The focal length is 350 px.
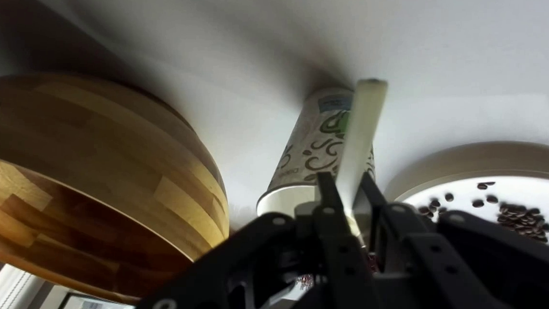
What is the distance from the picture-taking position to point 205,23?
0.275m

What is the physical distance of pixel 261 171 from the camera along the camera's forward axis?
0.413 m

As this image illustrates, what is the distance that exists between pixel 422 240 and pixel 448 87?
20.6 cm

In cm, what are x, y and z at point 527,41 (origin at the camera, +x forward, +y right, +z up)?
(22.9, 16.6, 7.4)

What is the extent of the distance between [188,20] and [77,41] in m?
0.120

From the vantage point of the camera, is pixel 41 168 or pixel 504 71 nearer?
pixel 41 168

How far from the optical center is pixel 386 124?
1.022ft

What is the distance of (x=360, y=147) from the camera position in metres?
0.140

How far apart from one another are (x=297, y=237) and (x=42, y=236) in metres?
0.438

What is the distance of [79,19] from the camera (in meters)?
0.301

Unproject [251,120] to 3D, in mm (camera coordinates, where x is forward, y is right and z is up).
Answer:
(349, -23, 33)

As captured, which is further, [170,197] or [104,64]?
[104,64]

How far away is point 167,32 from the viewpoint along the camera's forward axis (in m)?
0.290

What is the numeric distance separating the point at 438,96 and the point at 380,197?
17.4 cm

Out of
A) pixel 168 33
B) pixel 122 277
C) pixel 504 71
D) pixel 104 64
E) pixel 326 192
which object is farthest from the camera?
pixel 122 277

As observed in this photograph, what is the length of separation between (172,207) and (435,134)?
22.8 centimetres

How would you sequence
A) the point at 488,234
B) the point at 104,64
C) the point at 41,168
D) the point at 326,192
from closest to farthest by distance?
the point at 488,234 → the point at 326,192 → the point at 41,168 → the point at 104,64

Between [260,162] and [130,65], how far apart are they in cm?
16.4

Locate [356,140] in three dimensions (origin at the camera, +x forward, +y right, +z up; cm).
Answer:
(13.9, 3.2, 0.6)

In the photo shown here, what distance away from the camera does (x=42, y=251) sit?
435 millimetres

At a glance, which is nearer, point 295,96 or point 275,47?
point 275,47

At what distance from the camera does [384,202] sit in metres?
0.135

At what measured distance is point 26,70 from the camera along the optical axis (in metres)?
0.374
